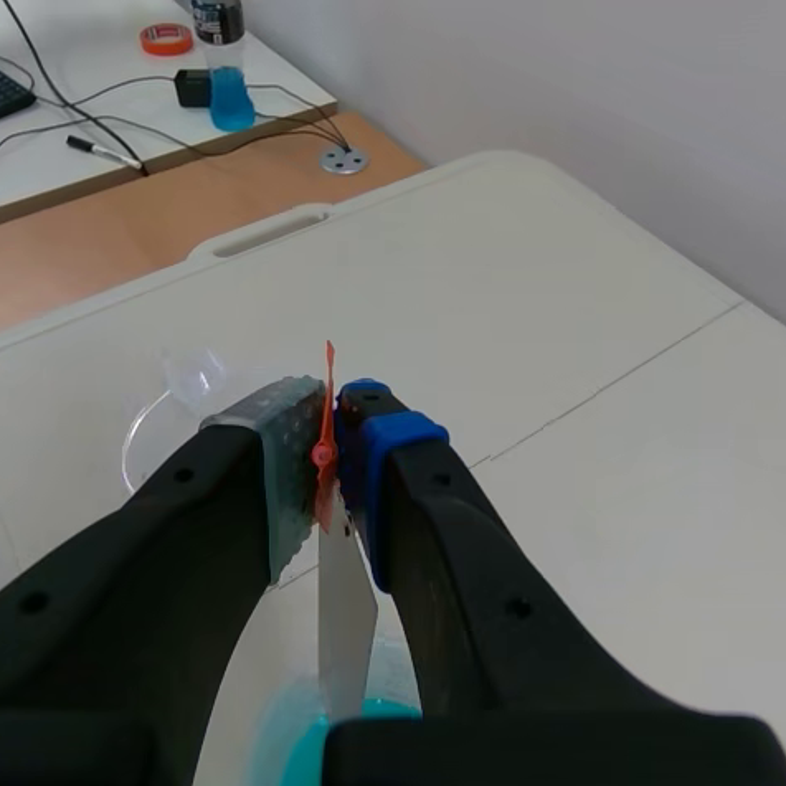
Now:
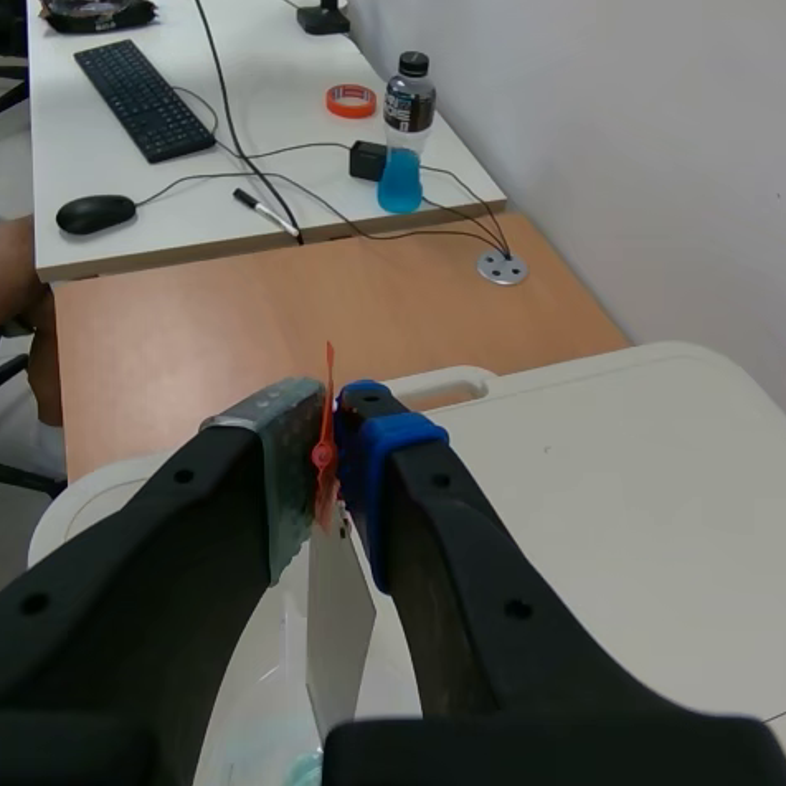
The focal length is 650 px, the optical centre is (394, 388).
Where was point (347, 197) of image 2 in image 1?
[182, 124]
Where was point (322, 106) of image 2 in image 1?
[138, 48]
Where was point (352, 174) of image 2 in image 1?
[183, 104]
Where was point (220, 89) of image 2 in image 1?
[28, 49]
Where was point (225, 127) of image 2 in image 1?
[42, 83]
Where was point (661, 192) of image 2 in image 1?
[462, 47]
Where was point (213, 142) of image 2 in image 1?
[34, 99]
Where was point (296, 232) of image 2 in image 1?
[139, 164]
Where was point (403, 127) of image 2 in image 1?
[217, 40]
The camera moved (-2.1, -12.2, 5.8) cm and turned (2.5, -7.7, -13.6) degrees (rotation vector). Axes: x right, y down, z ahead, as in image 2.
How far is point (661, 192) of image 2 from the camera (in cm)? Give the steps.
Same point in image 1: (462, 47)
Lens distortion: small
With the camera's turn undone = (462, 47) rotated by (-2.5, 7.7, 13.6) degrees = (626, 108)
Shift in y = 108 - 192 = -84 px
Pixels from centre = 108 - 388 = -280 px
Depth = (focal length × move down - pixels from centre × move ahead) / shift = (650 × (-12.2) - (-280) × 5.8) / (-84) = (-7930 - (-1624)) / (-84) = -6306 / (-84) = 75.1 cm
